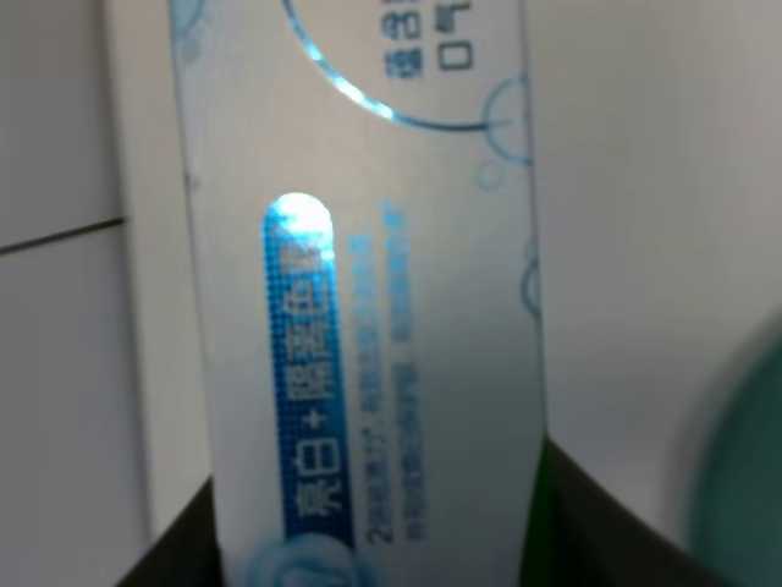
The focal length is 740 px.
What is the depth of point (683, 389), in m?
0.225
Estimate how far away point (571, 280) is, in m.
0.237
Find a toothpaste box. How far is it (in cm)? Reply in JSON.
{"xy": [359, 158], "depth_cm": 8.1}
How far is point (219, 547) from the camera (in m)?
0.085
